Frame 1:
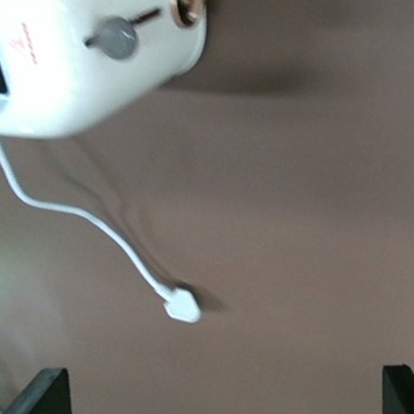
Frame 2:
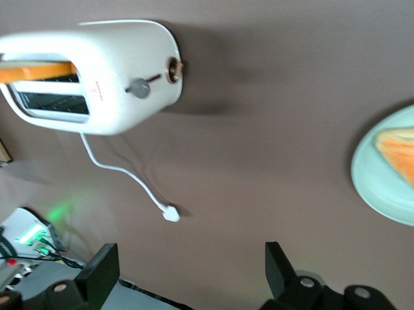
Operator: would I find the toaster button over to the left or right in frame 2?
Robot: left
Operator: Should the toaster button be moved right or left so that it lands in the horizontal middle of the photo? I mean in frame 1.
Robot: right
